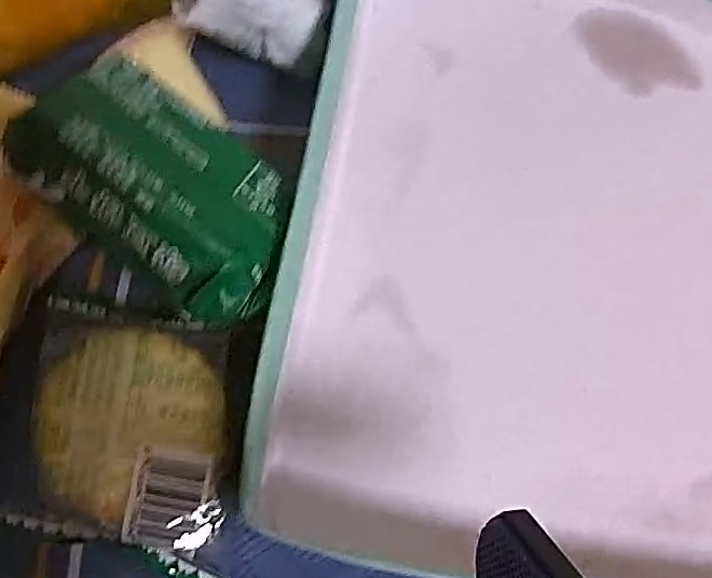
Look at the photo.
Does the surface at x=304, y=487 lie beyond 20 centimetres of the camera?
no
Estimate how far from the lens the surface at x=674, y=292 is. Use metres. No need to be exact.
around 0.19 metres
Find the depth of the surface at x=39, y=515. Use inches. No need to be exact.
around 6 inches
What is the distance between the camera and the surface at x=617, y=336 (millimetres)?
around 185 millimetres
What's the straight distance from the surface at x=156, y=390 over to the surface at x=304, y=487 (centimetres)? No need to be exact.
around 4 centimetres
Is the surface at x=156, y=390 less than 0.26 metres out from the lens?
yes
